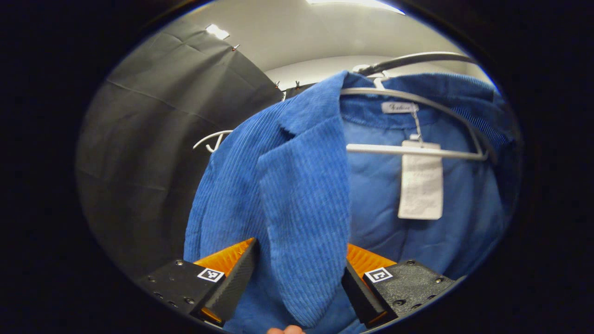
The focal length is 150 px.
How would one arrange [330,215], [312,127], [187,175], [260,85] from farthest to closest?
[260,85] > [187,175] > [312,127] > [330,215]

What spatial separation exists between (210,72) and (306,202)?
2.854 ft

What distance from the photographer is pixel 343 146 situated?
102mm

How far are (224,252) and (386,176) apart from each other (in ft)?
0.579

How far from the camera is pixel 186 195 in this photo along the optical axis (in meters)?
0.511

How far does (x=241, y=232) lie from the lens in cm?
12.4

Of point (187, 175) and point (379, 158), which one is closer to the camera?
point (379, 158)

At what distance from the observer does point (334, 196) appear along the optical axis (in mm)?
93

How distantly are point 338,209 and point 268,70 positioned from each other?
9.448ft

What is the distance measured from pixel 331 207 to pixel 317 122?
0.241ft

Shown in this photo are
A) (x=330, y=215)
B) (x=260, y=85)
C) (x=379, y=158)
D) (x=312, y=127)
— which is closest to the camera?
(x=330, y=215)

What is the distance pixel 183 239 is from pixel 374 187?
0.757 metres

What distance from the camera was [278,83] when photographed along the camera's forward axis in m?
1.090

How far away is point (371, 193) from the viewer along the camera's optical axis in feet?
0.460

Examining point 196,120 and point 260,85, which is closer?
point 196,120

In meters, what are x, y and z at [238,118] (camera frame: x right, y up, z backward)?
(-0.329, 0.327, -0.763)

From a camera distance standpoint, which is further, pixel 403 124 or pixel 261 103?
pixel 261 103

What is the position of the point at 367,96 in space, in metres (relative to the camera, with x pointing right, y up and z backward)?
(0.092, 0.106, -0.153)

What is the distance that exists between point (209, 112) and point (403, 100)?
0.753m

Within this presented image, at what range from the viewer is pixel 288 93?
111.0 centimetres

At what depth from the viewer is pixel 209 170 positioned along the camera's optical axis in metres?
0.157

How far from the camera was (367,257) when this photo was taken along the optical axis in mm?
87

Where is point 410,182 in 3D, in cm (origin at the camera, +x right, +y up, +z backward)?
(11.5, -1.5, -11.7)
